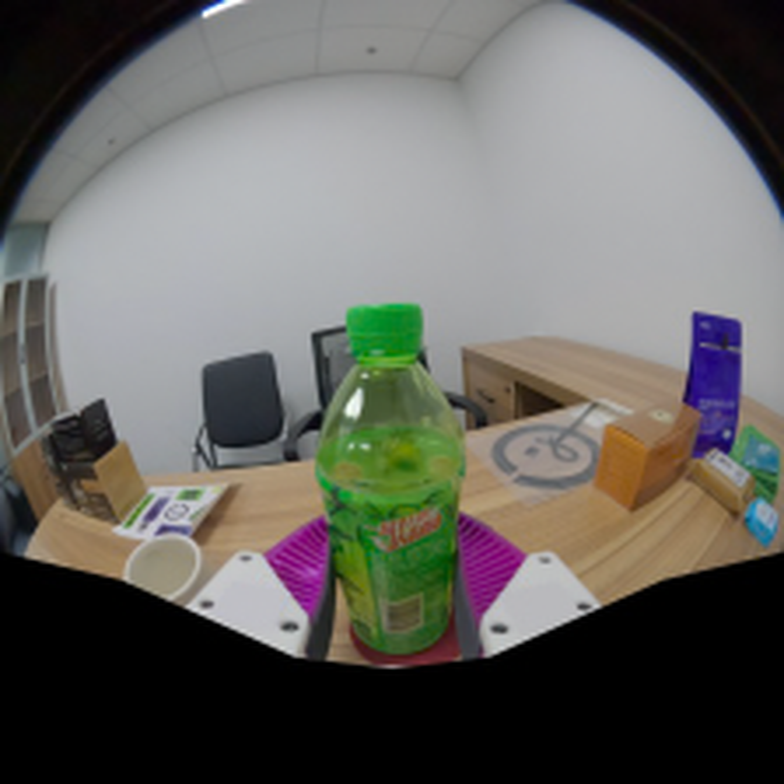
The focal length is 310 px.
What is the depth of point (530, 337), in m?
1.311
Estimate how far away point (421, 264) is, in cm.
149.8
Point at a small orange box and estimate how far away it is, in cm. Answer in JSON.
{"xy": [642, 456], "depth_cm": 20.2}
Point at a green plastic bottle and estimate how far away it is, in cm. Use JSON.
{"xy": [390, 491], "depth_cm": 9.1}
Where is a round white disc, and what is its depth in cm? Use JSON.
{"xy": [544, 449], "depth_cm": 37.4}
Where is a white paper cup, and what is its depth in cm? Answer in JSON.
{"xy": [166, 561], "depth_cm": 14.5}
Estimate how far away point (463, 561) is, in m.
0.098
